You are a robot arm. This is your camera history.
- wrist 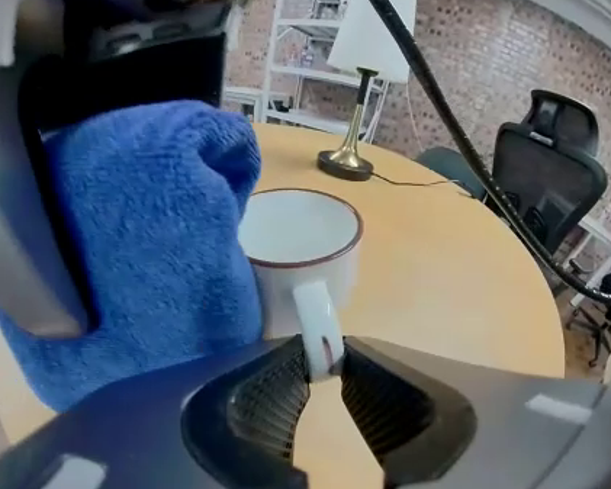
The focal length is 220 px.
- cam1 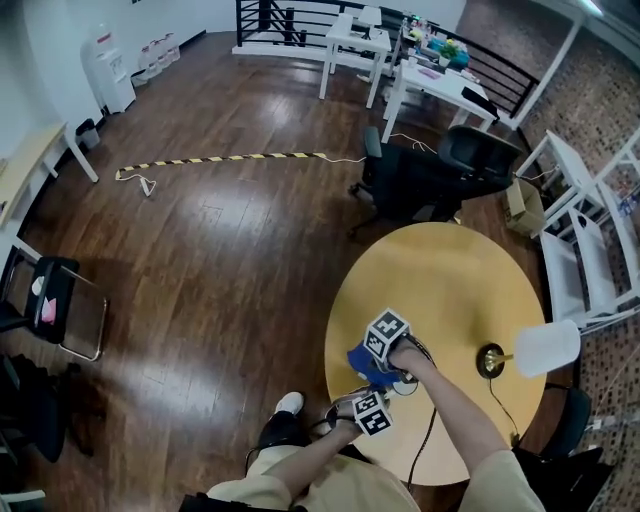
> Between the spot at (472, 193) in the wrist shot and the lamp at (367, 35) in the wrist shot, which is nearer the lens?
the lamp at (367, 35) in the wrist shot
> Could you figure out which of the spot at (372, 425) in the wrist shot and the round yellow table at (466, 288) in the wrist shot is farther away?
the round yellow table at (466, 288) in the wrist shot
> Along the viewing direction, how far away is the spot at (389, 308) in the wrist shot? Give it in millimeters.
about 194 millimeters
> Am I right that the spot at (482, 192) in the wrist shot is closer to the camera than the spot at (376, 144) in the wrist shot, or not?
yes
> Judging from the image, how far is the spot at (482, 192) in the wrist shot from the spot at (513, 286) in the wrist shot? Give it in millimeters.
about 777 millimeters
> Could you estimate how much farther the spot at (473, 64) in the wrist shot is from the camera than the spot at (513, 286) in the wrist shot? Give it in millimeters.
about 996 millimeters
